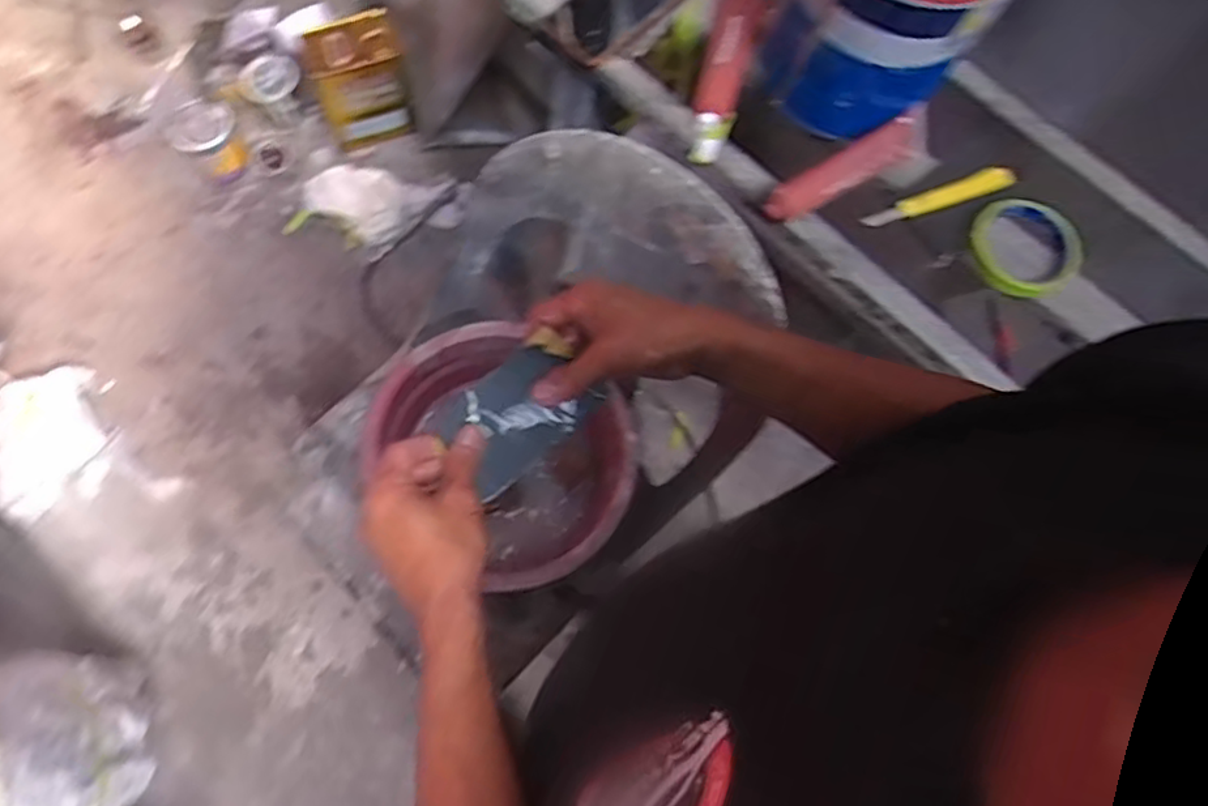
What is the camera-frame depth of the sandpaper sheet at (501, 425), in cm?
53.7
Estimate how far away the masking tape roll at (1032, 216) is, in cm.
72.4
